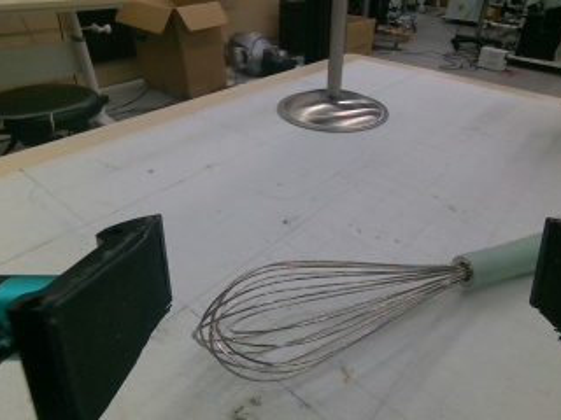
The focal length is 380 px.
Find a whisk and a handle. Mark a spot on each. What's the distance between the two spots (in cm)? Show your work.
Whisk: pixel (300, 308), depth ~ 24.1 cm
Handle: pixel (498, 263), depth ~ 24.8 cm
Gap across the image ~ 13.2 cm
Depth gap = 24.8 - 24.1 = 0.7 cm
Distance = sqrt(gap across the image**2 + depth gap**2) = sqrt(13.2**2 + 0.7**2) = 13.2 cm
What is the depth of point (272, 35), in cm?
298.7
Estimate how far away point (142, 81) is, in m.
2.522
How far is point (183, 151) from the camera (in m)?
0.409
